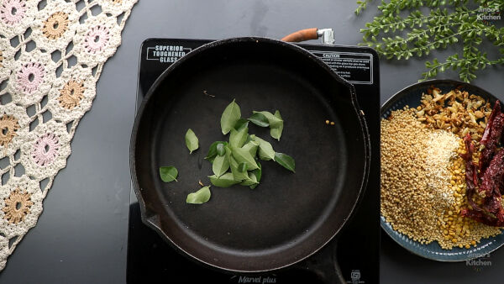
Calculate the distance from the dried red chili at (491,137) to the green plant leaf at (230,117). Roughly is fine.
Approximately 332 millimeters

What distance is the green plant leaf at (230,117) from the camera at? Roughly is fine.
Approximately 620 millimeters

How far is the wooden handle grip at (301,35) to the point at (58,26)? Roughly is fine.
Approximately 330 millimeters

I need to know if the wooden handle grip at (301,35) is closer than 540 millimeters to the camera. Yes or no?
No

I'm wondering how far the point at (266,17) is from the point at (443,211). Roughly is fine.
Approximately 350 millimeters

